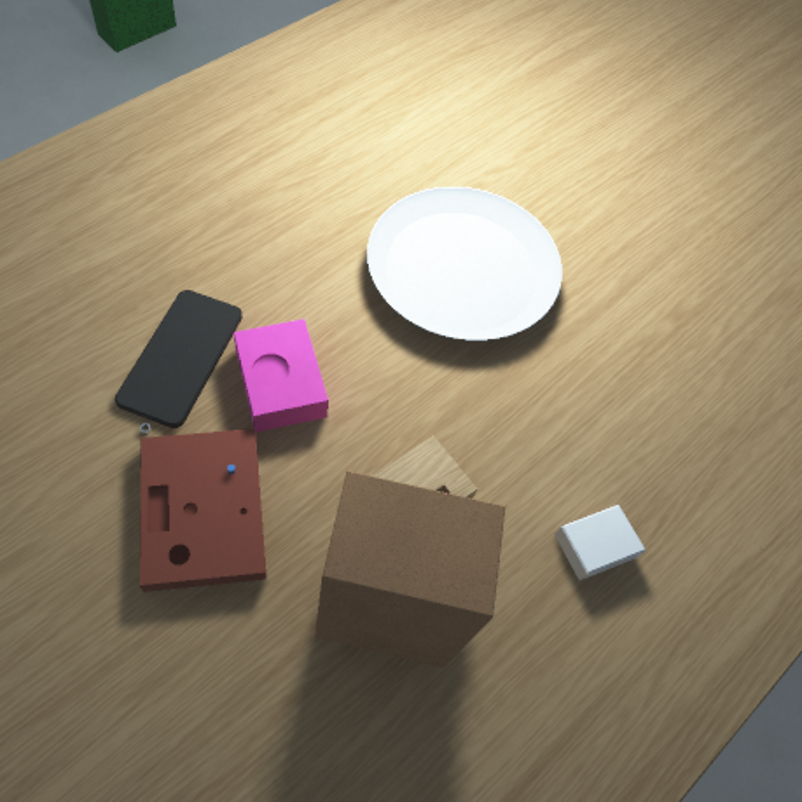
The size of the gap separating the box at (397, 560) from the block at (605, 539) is 0.10 metres.
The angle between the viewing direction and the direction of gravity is 30°.
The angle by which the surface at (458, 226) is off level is 0°.
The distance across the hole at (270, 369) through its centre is 0.04 metres.
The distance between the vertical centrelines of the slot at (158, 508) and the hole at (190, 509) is 0.03 metres.
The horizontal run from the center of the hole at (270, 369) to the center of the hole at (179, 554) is 0.19 metres.
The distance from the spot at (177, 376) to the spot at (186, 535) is 0.17 metres.
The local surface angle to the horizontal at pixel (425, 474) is 0°.
